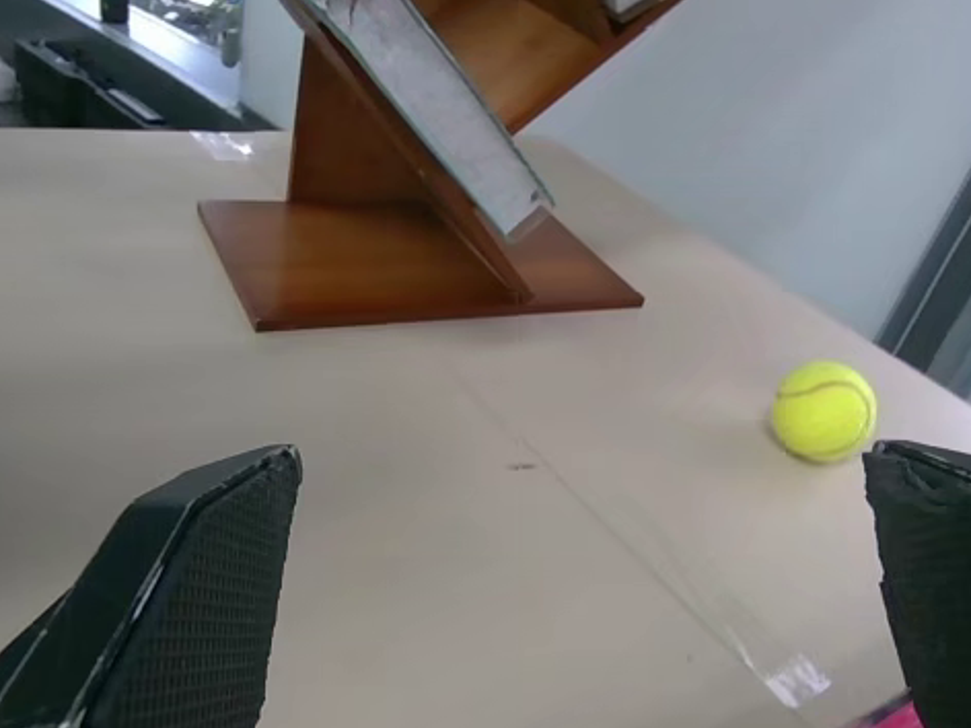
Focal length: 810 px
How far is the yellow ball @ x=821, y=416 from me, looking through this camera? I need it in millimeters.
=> 469
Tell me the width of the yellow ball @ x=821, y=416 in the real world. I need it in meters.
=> 0.057
